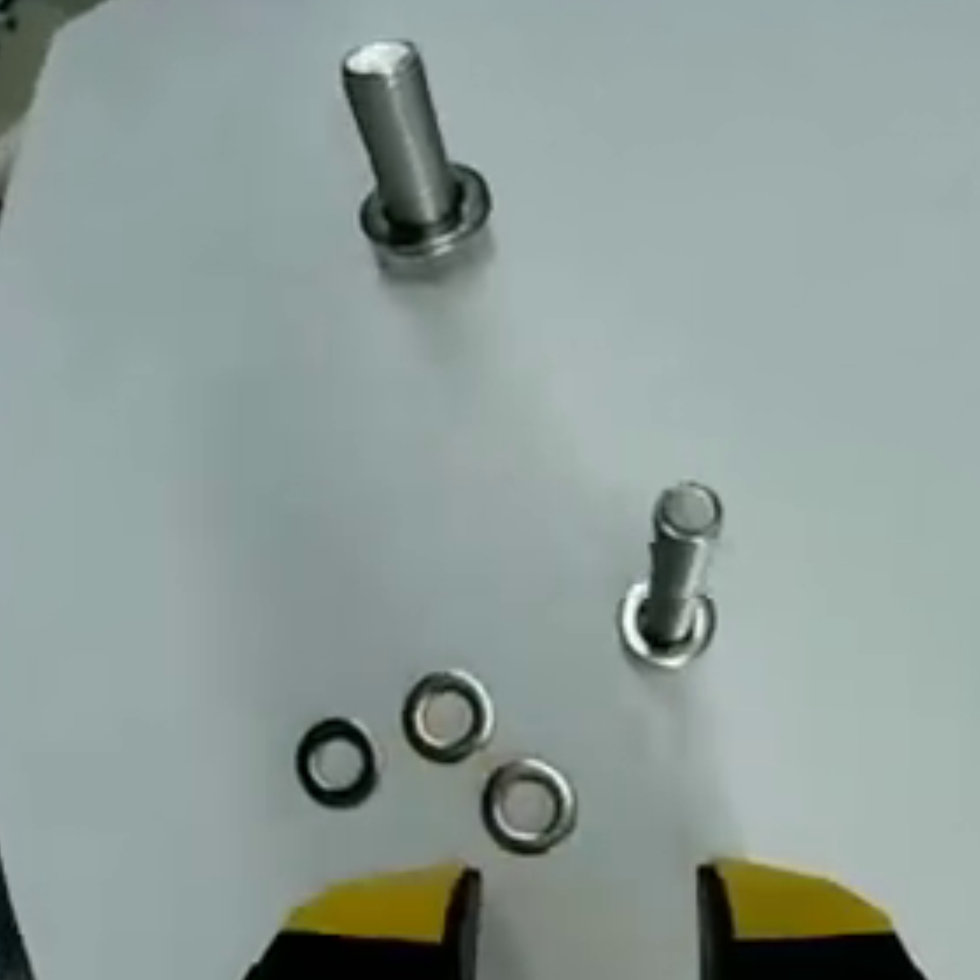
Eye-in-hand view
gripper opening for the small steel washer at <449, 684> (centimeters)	1.9
